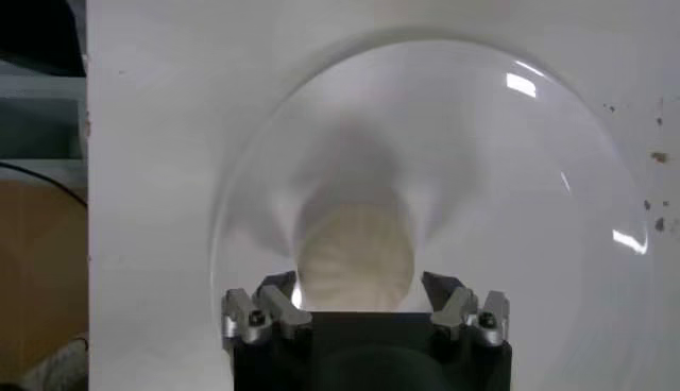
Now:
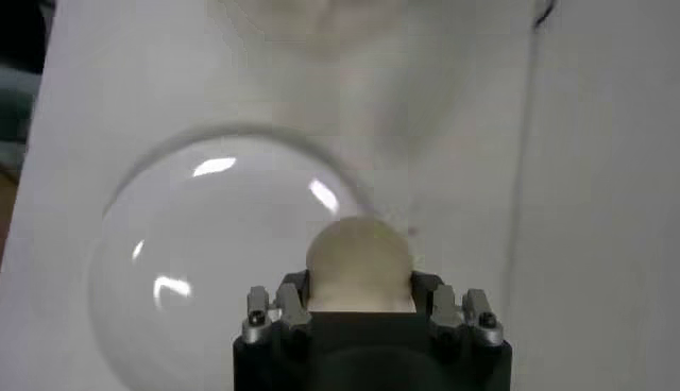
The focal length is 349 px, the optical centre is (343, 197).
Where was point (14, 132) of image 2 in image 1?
[66, 150]
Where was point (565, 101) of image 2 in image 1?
out of view
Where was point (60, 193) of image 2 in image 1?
[145, 194]
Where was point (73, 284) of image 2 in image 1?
[190, 323]
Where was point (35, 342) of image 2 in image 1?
out of view
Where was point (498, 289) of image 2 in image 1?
out of view
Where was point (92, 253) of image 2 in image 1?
[211, 275]
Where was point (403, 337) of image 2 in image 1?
on the gripper
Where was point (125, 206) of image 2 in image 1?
[245, 196]
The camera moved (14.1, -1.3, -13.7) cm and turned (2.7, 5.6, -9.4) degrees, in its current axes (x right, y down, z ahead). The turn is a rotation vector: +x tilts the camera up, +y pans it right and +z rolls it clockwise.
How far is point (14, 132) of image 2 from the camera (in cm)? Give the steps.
In image 1: (66, 150)
Lens distortion: small
Corrected for the turn = (66, 150) rotated by (-2.7, -5.6, 9.4) degrees = (20, 112)
Disparity in y = 112 − 132 = -20 px
Pixels from centre = 112 − 197 = -85 px
Depth = (focal length × move down − pixels from centre × move ahead) ÷ disparity = (349 × (-1.3) − (-85) × (-13.7)) ÷ (-20) = (-453.7 − 1164.5) ÷ (-20) = -1618.2 ÷ (-20) = 80.9 cm
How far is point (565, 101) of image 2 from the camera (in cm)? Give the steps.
In image 1: out of view, so can't triangulate
Estimated depth ≈ 44.0 cm
